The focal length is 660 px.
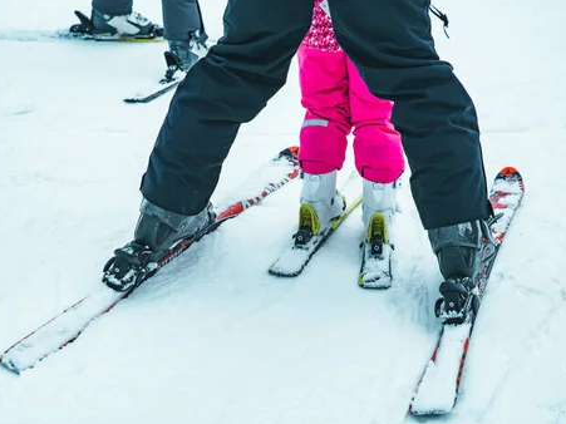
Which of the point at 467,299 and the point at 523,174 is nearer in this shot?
the point at 467,299

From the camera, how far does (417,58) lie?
1.55 meters

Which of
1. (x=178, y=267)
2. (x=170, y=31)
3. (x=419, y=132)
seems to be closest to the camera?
(x=419, y=132)

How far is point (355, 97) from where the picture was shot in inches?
77.8

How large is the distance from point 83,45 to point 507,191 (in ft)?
10.6

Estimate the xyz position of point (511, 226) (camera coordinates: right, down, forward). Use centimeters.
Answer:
(73, 5, 215)

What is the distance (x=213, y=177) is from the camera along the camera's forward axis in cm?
179

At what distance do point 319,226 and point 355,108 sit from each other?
0.38 metres

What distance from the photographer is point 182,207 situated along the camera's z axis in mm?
1767

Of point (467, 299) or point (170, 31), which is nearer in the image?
point (467, 299)

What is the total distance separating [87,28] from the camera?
15.2ft

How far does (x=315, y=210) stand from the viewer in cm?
206

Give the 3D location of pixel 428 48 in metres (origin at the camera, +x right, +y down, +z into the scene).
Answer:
(0.34, -0.38, 1.54)

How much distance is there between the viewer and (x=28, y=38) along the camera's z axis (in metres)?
4.58

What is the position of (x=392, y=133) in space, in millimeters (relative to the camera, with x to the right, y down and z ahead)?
(326, -235, 1987)

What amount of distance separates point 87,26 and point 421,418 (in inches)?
159

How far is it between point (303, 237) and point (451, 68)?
688 mm

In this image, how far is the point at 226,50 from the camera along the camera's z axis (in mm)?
1652

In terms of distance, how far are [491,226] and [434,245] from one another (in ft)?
1.68

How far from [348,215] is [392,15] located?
90 centimetres

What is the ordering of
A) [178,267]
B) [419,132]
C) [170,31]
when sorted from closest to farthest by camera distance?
[419,132] → [178,267] → [170,31]

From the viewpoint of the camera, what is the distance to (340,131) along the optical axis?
2043 millimetres

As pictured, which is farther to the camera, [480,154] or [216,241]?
[216,241]
